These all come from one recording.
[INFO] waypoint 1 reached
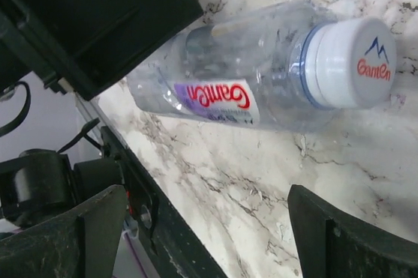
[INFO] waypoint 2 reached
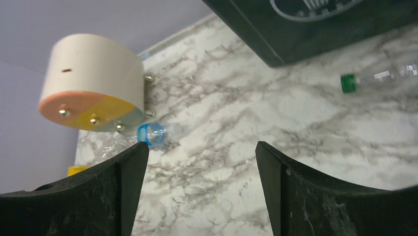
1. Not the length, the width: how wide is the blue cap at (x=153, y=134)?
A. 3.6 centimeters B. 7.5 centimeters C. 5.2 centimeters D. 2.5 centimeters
B
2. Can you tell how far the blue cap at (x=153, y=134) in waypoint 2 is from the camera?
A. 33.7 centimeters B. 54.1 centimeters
B
